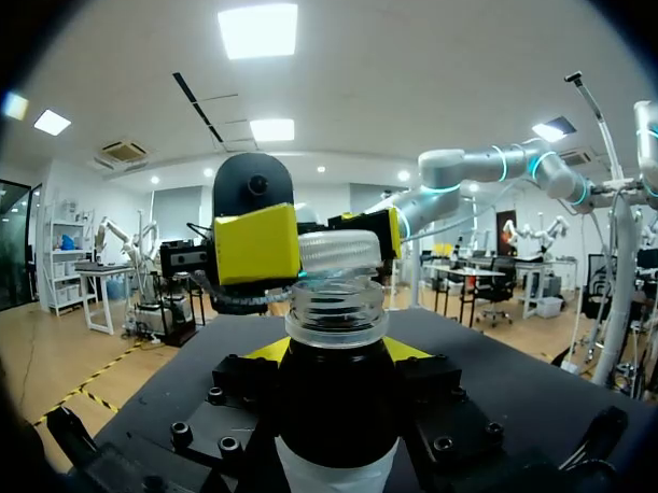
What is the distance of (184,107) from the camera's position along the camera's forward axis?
158.0 centimetres

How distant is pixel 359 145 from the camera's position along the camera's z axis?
2863 mm

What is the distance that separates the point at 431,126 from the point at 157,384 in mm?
2957

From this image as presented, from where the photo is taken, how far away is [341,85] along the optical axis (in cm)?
162.7

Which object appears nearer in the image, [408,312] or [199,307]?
[408,312]

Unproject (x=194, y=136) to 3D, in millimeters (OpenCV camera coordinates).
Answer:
(-1622, -1334, 2170)

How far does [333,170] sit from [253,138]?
4.602ft

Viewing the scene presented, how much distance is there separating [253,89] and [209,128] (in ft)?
2.847

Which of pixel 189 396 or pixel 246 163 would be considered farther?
pixel 189 396

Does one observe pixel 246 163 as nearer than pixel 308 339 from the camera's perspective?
No

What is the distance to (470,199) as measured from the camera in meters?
3.925

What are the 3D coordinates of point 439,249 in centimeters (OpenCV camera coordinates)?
(216.2, 4.9, 409.4)

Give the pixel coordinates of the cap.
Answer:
[340,251]

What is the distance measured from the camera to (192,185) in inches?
139.79

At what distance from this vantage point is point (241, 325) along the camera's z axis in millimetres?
562

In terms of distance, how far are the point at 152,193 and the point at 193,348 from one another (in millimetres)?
4537

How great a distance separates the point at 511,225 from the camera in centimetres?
312.7

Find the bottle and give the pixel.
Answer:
(335, 414)

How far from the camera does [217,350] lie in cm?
40.0
